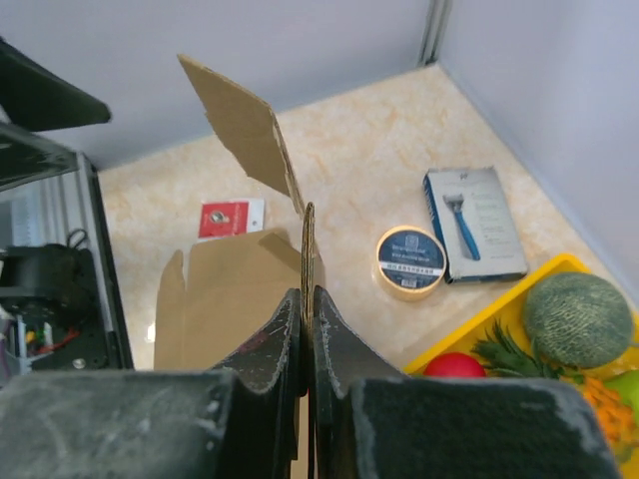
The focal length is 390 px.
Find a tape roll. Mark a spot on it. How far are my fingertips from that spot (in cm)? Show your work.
Where the fingertips would meet: at (309, 296), depth ≈ 14.9 cm
Tape roll: at (409, 254), depth ≈ 57.1 cm
Forward = object depth - fingertip depth = 57.1 - 14.9 = 42.2 cm
Right of the fingertips ≈ 13.6 cm
Down from the fingertips ≈ -0.2 cm
Distance = √(forward² + right² + down²) = √(42.2² + 13.6² + (-0.2)²) = 44.3 cm
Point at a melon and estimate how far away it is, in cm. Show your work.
Pixel: (577, 318)
Opposite edges: (578, 272), (578, 366)
Apparent span = 366 - 272 = 94 px
True span ≈ 11.2 cm
Distance = focal length × true span / apparent span = 390 × 11.2 / 94 = 46.5 cm
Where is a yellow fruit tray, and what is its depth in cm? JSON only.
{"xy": [506, 308], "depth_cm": 52.8}
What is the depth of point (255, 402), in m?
0.038
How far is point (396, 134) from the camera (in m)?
0.727
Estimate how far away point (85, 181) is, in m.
0.689
